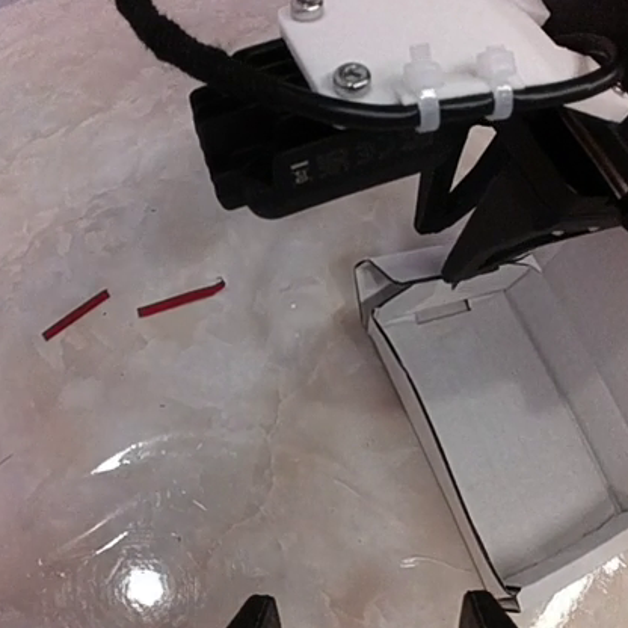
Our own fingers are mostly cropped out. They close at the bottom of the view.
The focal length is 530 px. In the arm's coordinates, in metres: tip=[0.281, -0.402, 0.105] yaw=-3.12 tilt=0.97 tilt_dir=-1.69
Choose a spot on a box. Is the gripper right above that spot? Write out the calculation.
Box: pixel (600, 387)
Going straight down, the gripper lands at: (315, 617)
Offset right in the picture ≈ 0.118 m
Offset up in the picture ≈ 0.088 m
Picture right, in the arm's axes = (cos(yaw), sin(yaw)) = (cos(-3.12), sin(-3.12)) = (-1.000, -0.022)
Picture up, in the arm's axes = (-sin(yaw), cos(yaw)) = (0.022, -1.000)
Move = offset right × picture right + offset up × picture up = 0.118 × (-1.000, -0.022) + 0.088 × (0.022, -1.000) = (-0.116, -0.091) m
New position = tip + move = (0.281, -0.402) + (-0.116, -0.091) = (0.165, -0.493) m
Distance to move = √((-0.116)² + (-0.091)²) = 0.147 m
Lined up (within 0.02 m)? 0.147 ≥ 0.02, so no
